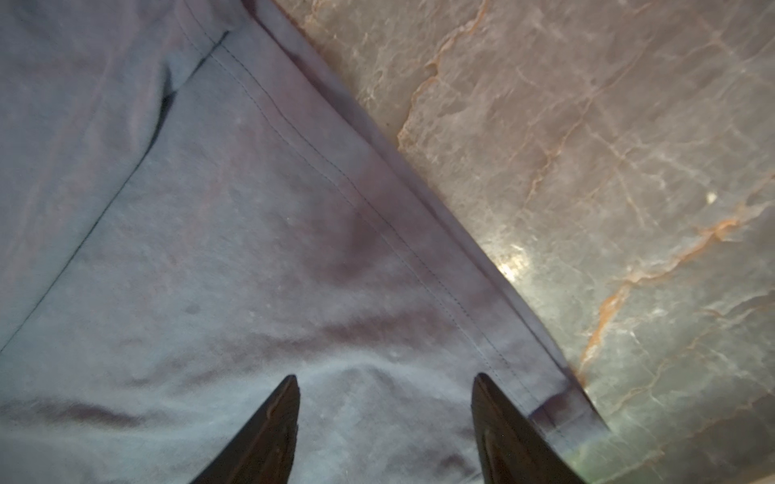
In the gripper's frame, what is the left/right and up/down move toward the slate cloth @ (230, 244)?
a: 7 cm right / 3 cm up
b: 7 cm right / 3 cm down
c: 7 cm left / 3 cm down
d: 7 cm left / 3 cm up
d
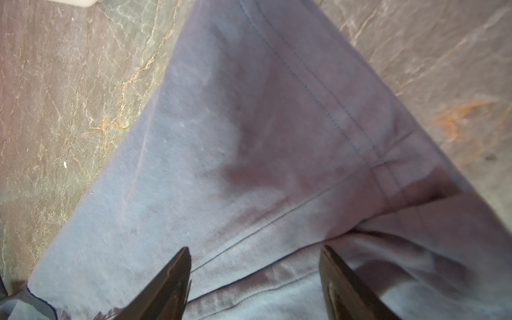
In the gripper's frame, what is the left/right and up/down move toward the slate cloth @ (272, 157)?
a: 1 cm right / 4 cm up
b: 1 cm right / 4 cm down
a
